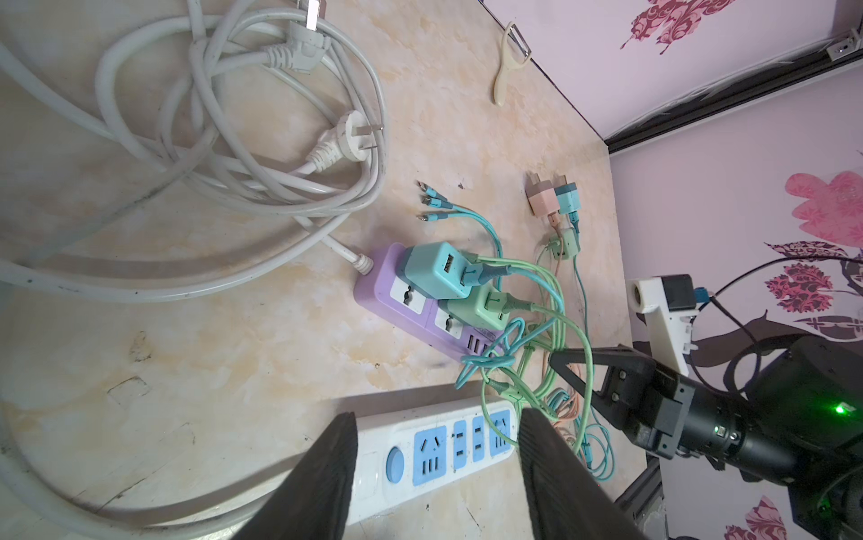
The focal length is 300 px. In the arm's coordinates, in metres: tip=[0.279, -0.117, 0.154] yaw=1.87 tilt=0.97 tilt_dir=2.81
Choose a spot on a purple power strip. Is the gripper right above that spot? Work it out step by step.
Purple power strip: at (373, 289)
Spot straight below the gripper: (287, 386)
Offset right in the image ≈ 0.043 m
Offset up in the image ≈ 0.061 m
Image right, in the arm's axes = (cos(yaw), sin(yaw)) = (cos(1.87), sin(1.87)) = (-0.295, 0.956)
Image up, in the arm's axes = (-sin(yaw), cos(yaw)) = (-0.956, -0.295)
Move = offset right × image right + offset up × image up = 0.043 × (-0.295, 0.956) + 0.061 × (-0.956, -0.295) = (-0.071, 0.023) m
New position = tip + move = (0.279, -0.117) + (-0.071, 0.023) = (0.208, -0.094) m
Length of the move = √((-0.071)² + 0.023²) = 0.075 m
Lined up (within 0.02 m)? 0.075 ≥ 0.02, so no
